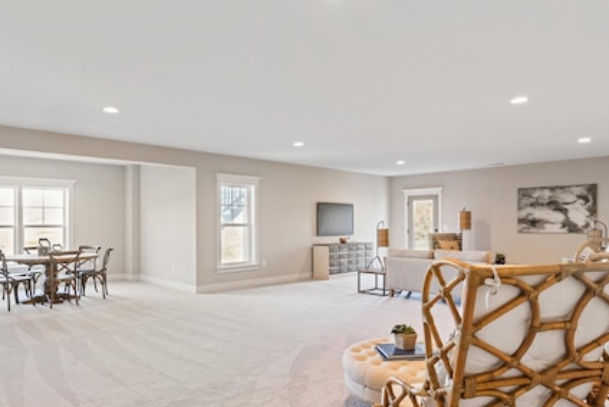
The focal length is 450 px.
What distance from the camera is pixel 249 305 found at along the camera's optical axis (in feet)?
21.4

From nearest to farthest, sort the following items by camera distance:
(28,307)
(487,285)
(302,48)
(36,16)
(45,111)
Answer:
(487,285), (36,16), (302,48), (45,111), (28,307)

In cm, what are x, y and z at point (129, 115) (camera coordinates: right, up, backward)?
(-205, 102, -532)

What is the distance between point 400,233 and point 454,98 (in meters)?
7.69

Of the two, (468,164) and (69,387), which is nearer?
(69,387)

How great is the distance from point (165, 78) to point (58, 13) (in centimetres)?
126

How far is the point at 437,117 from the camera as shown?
5.60 meters

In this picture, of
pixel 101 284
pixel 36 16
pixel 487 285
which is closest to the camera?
pixel 487 285

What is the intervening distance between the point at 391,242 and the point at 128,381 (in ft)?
31.6

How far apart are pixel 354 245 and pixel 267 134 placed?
4945 mm

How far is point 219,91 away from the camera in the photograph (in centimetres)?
441

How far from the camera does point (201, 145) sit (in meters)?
7.34

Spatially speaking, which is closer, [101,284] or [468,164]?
[101,284]

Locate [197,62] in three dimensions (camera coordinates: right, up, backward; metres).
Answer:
(-0.85, 1.10, -3.64)

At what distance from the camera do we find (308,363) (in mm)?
3838

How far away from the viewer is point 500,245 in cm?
1032

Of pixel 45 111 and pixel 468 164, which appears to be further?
pixel 468 164

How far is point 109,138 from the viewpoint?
666cm

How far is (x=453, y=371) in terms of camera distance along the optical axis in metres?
1.40

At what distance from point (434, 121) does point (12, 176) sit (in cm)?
709

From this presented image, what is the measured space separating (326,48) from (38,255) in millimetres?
5989

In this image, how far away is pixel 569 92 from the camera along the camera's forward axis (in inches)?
182

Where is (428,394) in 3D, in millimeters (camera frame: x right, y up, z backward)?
(435, -673, -1572)
